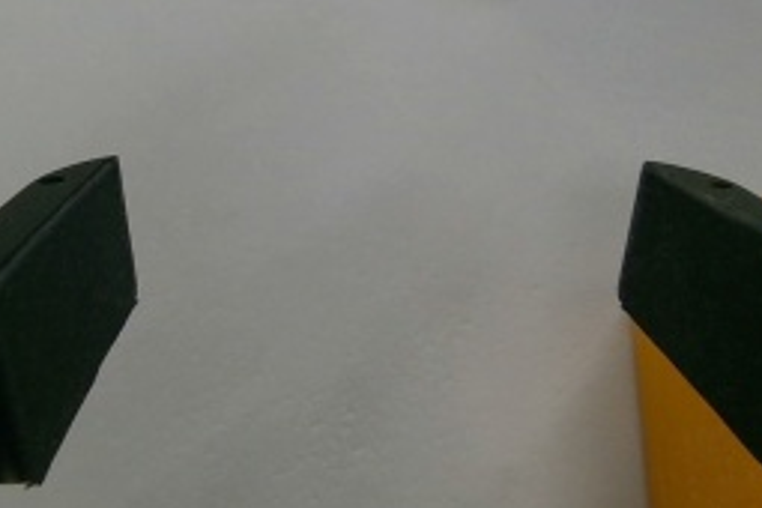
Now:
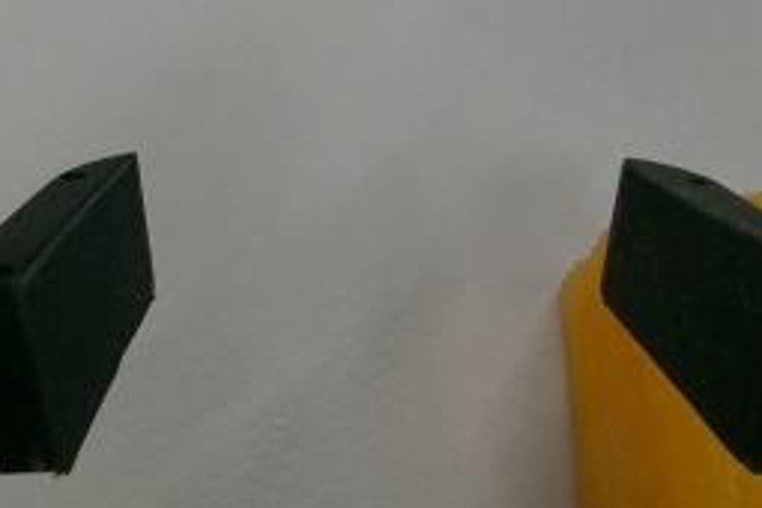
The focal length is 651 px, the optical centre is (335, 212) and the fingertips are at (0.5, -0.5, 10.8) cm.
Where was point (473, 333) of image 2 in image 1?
[542, 340]
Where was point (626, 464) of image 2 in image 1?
[720, 472]
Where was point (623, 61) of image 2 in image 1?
[684, 84]
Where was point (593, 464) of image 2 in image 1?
[675, 473]
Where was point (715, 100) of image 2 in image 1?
out of view
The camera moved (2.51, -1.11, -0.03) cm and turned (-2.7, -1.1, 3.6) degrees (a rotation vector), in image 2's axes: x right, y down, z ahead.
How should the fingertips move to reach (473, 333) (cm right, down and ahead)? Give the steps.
Match in image 1: (542, 340)
Lens distortion: small
With the camera's turn undone = (542, 340) rotated by (2.7, 1.1, -3.6) degrees = (561, 296)
Disparity in x = 561 − 473 = 88 px
Pixels from centre = 561 − 335 = 226 px
Depth = (focal length × move right − pixels from centre × move ahead) ÷ disparity = (651 × 2.51 − 226 × (-0.03)) ÷ 88 = (1634.01 − (-6.78)) ÷ 88 = 1640.79 ÷ 88 = 18.6 cm
Right of the camera = (x − centre x) × depth ÷ focal length = (473 − 335) × 18.6 ÷ 651 = 3.9 cm
Down from the camera = (y − centre y) × depth ÷ focal length = (333 − 212) × 18.6 ÷ 651 = 3.5 cm
From the fingertips = (right, down, depth) − fingertips = (3.9, 3.5, 18.6) − (0.5, -0.5, 10.8) = (3.4, 4.0, 7.8) cm
Between the fingers? no
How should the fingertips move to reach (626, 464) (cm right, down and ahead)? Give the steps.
Match in image 1: (720, 472)
Lens distortion: small
With the camera's turn undone = (720, 472) rotated by (2.7, 1.1, -3.6) degrees = (745, 415)
Disparity in x = 745 − 626 = 119 px
Pixels from centre = 745 − 335 = 410 px
Depth = (focal length × move right − pixels from centre × move ahead) ÷ disparity = (651 × 2.51 − 410 × (-0.03)) ÷ 119 = (1634.01 − (-12.3)) ÷ 119 = 1646.31 ÷ 119 = 13.8 cm
Right of the camera = (x − centre x) × depth ÷ focal length = (626 − 335) × 13.8 ÷ 651 = 6.2 cm
Down from the camera = (y − centre y) × depth ÷ focal length = (464 − 212) × 13.8 ÷ 651 = 5.3 cm
From the fingertips = (right, down, depth) − fingertips = (6.2, 5.3, 13.8) − (0.5, -0.5, 10.8) = (5.7, 5.8, 3.0) cm
Between the fingers? no
